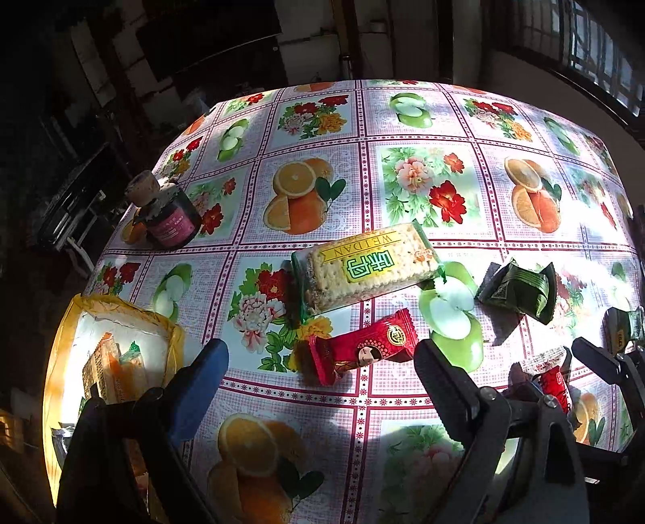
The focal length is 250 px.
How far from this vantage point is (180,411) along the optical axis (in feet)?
0.209

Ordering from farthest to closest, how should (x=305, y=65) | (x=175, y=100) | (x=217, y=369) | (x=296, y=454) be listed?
(x=175, y=100), (x=305, y=65), (x=296, y=454), (x=217, y=369)

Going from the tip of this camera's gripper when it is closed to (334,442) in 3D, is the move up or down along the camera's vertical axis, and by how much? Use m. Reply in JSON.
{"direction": "down", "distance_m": 0.071}

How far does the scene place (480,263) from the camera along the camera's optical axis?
0.564 ft

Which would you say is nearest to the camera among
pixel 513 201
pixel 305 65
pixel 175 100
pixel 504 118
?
pixel 513 201

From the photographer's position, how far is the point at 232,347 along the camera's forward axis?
0.174 meters

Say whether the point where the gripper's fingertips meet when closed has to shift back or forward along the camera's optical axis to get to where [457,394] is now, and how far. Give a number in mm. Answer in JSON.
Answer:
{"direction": "back", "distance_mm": 62}

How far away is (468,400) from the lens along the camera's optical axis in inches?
2.50

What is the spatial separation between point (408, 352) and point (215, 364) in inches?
4.31

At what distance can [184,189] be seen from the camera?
30.2 centimetres

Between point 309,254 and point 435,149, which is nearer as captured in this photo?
point 309,254

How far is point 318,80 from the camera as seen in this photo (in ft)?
5.458

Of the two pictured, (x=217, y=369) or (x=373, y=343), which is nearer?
(x=217, y=369)

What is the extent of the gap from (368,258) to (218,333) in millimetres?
130

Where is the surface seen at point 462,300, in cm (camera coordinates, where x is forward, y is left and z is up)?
(16.0, -10.3, -2.1)

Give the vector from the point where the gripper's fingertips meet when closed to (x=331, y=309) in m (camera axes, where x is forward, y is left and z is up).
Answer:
(0.043, -0.007, 0.008)

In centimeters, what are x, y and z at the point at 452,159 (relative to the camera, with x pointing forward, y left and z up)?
(20.5, -13.2, 11.2)

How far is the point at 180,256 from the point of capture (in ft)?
0.778

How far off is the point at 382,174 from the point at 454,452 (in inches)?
9.34

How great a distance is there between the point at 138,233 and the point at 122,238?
3.7 centimetres

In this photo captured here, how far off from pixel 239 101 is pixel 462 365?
483 millimetres

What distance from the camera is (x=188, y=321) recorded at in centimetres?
19.2

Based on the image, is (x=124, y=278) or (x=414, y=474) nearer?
(x=414, y=474)

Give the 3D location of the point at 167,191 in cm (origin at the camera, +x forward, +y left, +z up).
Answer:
(20.7, 15.7, 8.2)

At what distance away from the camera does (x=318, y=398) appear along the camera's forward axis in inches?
5.71

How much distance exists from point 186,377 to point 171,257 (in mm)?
207

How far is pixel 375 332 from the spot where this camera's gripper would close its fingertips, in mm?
35
